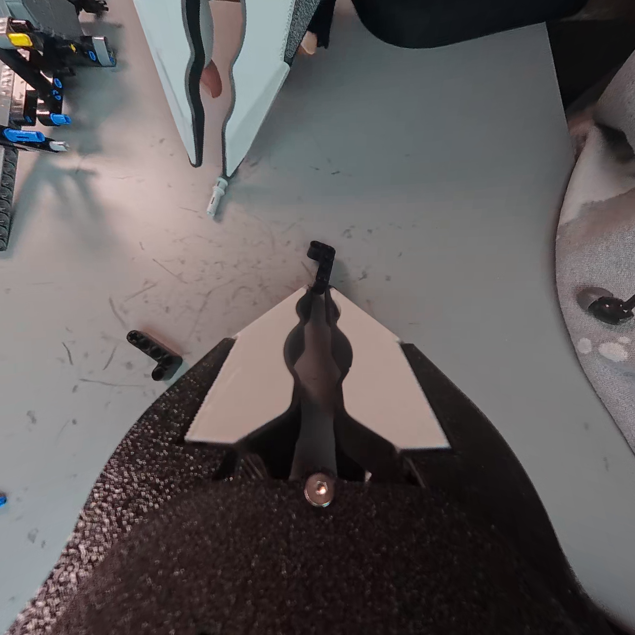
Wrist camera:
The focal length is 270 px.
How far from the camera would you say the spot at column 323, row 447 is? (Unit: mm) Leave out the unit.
138
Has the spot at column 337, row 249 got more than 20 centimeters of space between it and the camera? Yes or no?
No
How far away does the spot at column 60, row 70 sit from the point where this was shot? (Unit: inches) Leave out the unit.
6.6
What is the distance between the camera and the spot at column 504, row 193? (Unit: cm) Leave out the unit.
16.8
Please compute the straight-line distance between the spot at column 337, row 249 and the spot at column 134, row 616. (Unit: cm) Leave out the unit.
15.4
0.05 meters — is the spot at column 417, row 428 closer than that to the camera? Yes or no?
No
